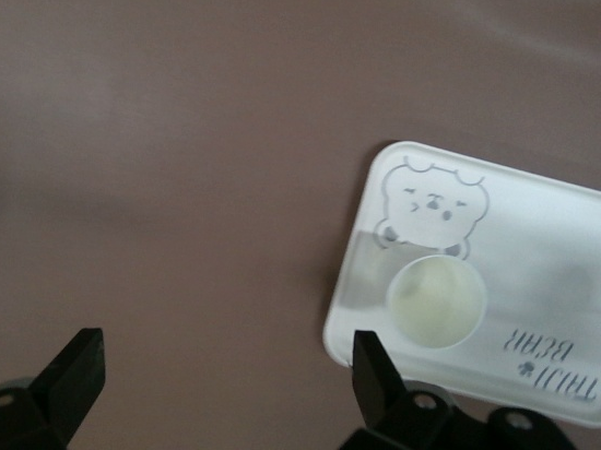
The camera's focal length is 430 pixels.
Please report the distance between the fingertips and the tray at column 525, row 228. Report lengths in mm. No need to be exact. Leave out the unit. -> 360
